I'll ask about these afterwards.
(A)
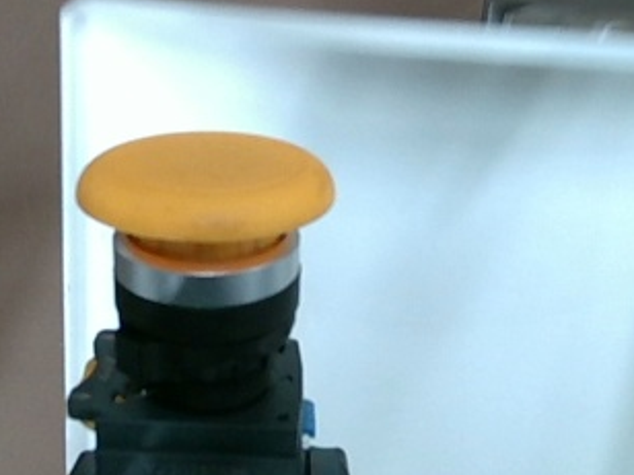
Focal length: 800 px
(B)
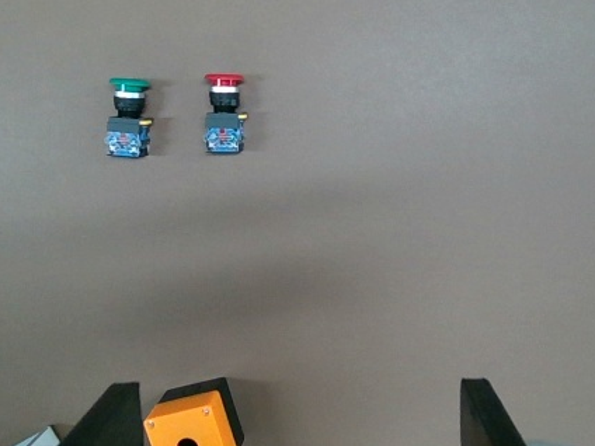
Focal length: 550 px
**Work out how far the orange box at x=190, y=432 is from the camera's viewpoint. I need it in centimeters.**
56.3 cm

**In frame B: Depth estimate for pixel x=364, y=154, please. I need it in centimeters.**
55.0 cm

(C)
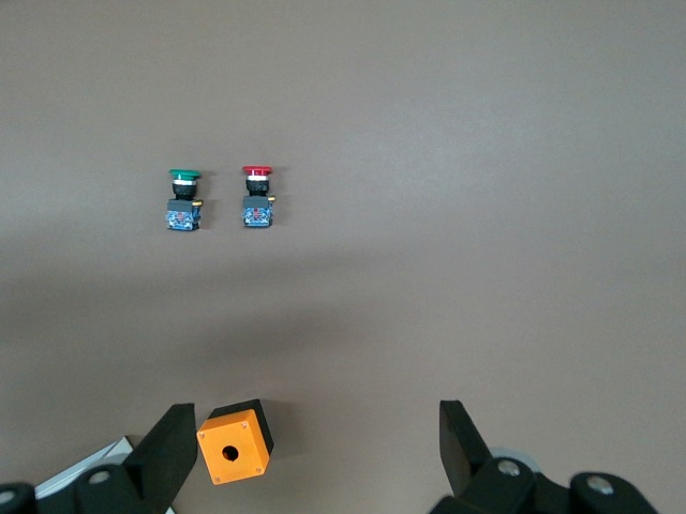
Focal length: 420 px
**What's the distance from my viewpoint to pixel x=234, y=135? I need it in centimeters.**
54.5 cm

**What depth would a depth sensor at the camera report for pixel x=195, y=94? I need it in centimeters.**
54.0 cm

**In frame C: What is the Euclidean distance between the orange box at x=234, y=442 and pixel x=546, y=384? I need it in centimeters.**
42.9 cm

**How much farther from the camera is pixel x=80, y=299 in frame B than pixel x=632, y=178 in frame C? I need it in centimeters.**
9.2 cm

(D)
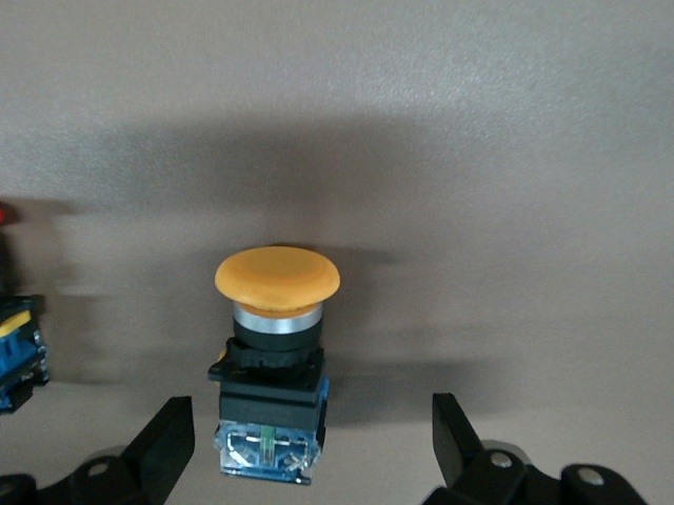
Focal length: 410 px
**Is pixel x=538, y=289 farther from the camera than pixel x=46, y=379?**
no

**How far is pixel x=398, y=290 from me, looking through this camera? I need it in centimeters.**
14.9 cm

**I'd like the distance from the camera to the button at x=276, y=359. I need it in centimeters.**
13.0 cm

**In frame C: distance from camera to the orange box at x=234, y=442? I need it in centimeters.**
53.8 cm

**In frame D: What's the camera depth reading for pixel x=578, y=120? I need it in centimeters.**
12.8 cm

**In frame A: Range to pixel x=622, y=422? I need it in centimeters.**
24.5 cm

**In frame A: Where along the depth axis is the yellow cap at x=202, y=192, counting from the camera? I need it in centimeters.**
11.5 cm

